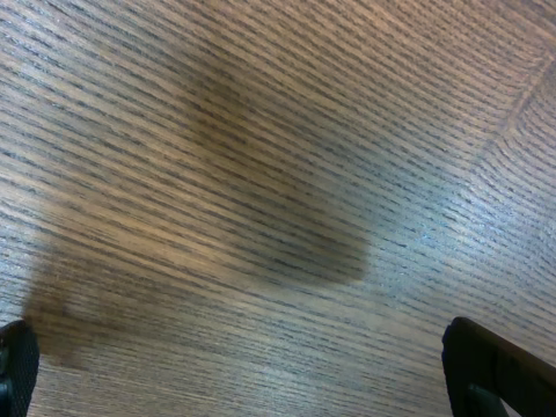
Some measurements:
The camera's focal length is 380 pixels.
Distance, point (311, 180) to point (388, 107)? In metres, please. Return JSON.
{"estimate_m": 0.027}
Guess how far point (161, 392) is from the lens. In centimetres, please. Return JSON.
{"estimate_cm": 11.2}
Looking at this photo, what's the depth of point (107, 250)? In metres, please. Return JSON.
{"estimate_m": 0.094}
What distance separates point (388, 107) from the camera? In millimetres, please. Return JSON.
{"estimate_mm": 100}
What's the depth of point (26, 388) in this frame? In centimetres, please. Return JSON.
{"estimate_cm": 7.6}
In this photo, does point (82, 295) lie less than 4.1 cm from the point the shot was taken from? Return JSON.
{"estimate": false}
